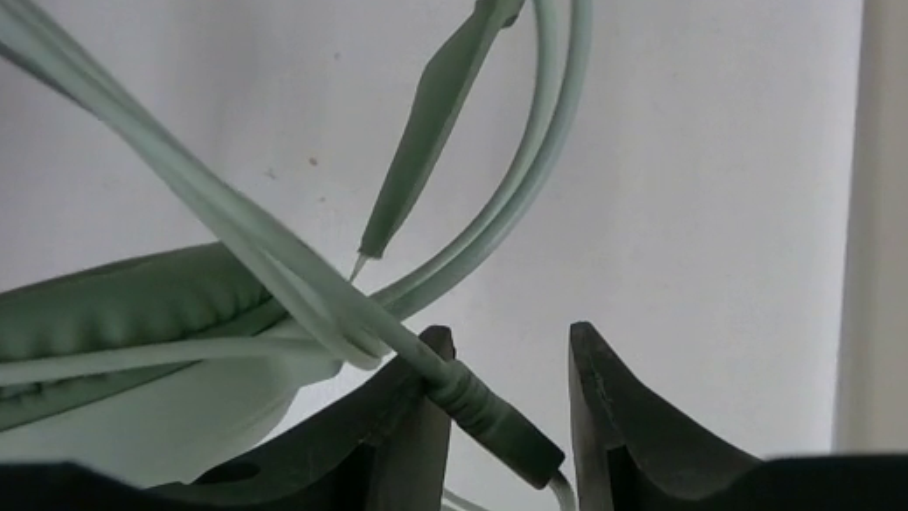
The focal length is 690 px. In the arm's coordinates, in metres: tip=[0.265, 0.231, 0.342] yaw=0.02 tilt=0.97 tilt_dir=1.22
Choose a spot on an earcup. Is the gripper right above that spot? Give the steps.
Earcup: pixel (191, 291)
Going straight down, the gripper lands at: (291, 286)
Gap right in the image ≈ -0.062 m
Gap up in the image ≈ 0.011 m
Image right, in the arm's axes = (cos(yaw), sin(yaw)) = (cos(0.02), sin(0.02)) = (1.000, 0.020)
Image up, in the arm's axes = (-sin(yaw), cos(yaw)) = (-0.020, 1.000)
Move = gap right × image right + gap up × image up = -0.062 × (1.000, 0.020) + 0.011 × (-0.020, 1.000) = (-0.062, 0.010) m
Goal = tip + move = (0.265, 0.231) + (-0.062, 0.010) = (0.203, 0.241) m
Distance to move = √((-0.062)² + 0.010²) = 0.063 m
Lined up (within 0.02 m)? 0.063 ≥ 0.02, so no
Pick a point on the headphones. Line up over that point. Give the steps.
Headphones: pixel (245, 317)
Going straight down, the gripper lands at: (291, 286)
Gap right in the image ≈ -0.053 m
Gap up in the image ≈ 0.006 m, after correcting for the viewing angle (in raw pixels, the point is below the landing spot)
Image right, in the arm's axes = (cos(yaw), sin(yaw)) = (cos(0.02), sin(0.02)) = (1.000, 0.020)
Image up, in the arm's axes = (-sin(yaw), cos(yaw)) = (-0.020, 1.000)
Move = gap right × image right + gap up × image up = -0.053 × (1.000, 0.020) + 0.006 × (-0.020, 1.000) = (-0.053, 0.005) m
Goal = tip + move = (0.265, 0.231) + (-0.053, 0.005) = (0.212, 0.236) m
Distance to move = √((-0.053)² + 0.005²) = 0.053 m
Already lined up (within 0.02 m)? 0.053 ≥ 0.02, so no
